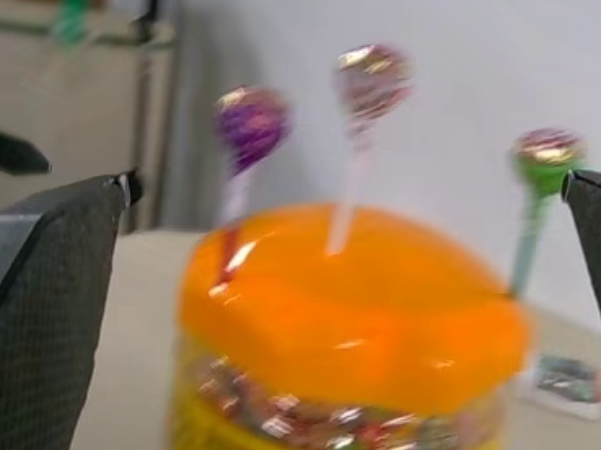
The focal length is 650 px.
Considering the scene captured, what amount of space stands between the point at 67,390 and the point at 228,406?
0.551ft

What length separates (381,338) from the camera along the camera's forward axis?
0.735 ft

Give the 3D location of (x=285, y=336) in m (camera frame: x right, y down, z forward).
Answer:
(-0.005, 0.037, 0.224)

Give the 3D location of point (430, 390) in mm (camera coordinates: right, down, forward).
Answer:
(46, 57, 229)

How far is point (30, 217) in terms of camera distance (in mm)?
76

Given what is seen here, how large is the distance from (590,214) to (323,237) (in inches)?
6.89

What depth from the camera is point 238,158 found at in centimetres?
23.5

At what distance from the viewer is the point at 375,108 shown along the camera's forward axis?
234 millimetres

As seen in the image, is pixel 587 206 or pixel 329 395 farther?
pixel 329 395

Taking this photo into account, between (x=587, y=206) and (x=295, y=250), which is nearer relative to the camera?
(x=587, y=206)

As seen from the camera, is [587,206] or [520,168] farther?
[520,168]

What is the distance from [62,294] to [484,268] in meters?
0.219

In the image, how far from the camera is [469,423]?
0.241m

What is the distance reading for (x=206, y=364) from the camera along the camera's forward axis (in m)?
0.248

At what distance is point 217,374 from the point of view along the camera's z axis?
24.3 cm

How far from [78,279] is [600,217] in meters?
0.072

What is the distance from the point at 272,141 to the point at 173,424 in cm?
12.4

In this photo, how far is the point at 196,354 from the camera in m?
0.253

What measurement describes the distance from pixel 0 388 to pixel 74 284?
0.061ft

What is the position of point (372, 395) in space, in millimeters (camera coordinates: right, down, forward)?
(25, 58, 227)

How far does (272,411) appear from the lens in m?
0.232
